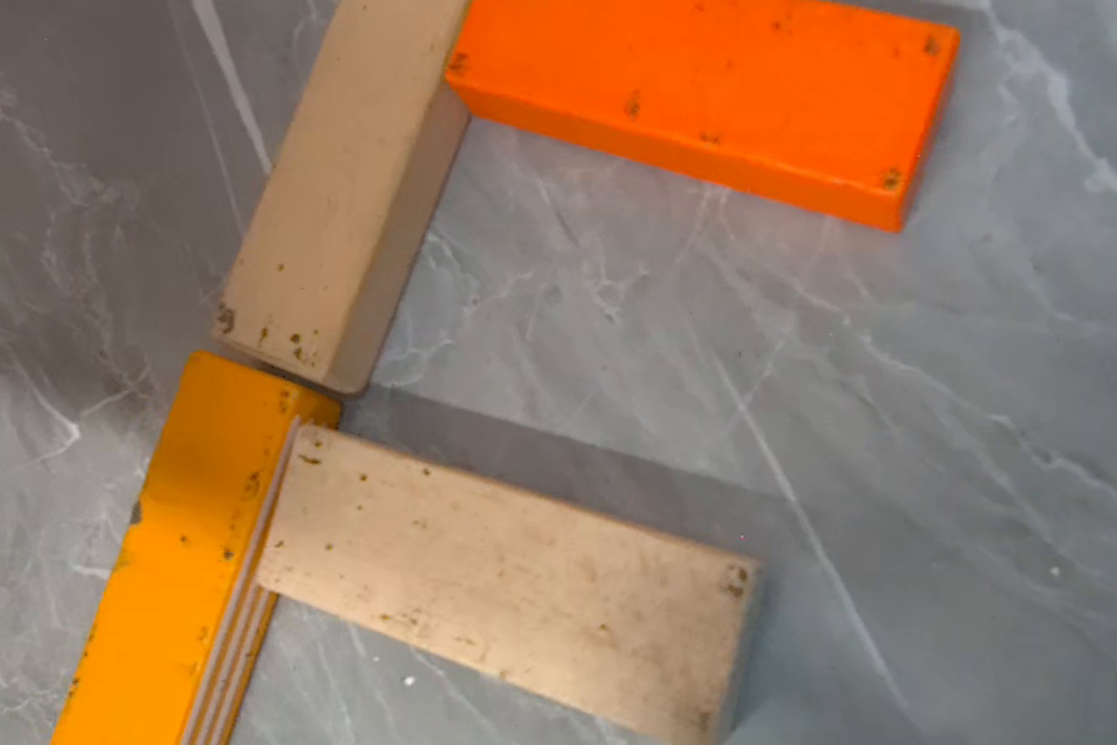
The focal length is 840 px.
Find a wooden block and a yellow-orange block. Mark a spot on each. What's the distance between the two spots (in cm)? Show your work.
Wooden block: at (505, 582), depth ≈ 14.1 cm
Yellow-orange block: at (182, 601), depth ≈ 15.8 cm
Difference in the image plane ≈ 6.4 cm
Depth difference = 15.8 − 14.1 = 1.7 cm
Distance = √(difference in the image plane² + depth difference²) = √(6.4² + 1.7²) = 6.6 cm
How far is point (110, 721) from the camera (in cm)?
15.9
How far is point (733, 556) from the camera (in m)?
0.13
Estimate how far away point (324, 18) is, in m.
0.19
